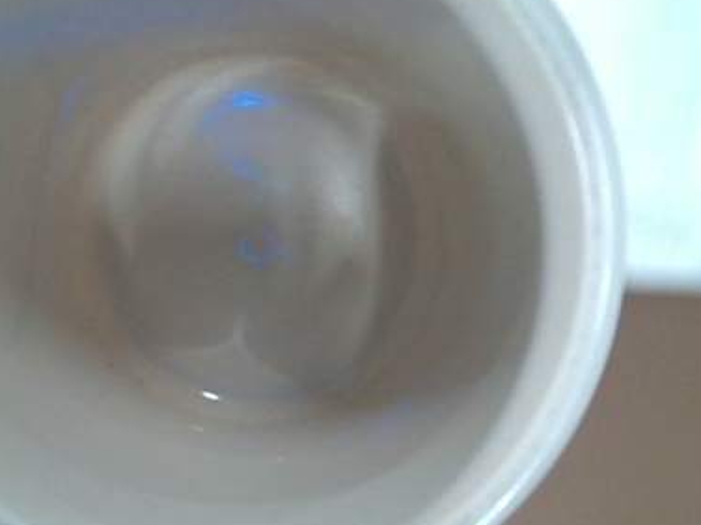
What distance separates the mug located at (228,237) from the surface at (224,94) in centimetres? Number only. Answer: 3.2
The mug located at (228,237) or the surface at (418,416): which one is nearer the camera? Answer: surface at (418,416)
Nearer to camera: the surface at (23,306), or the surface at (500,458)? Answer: surface at (500,458)
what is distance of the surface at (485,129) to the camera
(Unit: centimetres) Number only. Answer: 12.1
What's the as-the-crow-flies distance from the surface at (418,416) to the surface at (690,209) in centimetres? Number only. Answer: 19.2
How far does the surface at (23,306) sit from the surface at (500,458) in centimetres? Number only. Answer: 8.7
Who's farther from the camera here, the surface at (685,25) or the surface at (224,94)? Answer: surface at (685,25)
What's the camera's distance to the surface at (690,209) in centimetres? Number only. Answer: 27.5
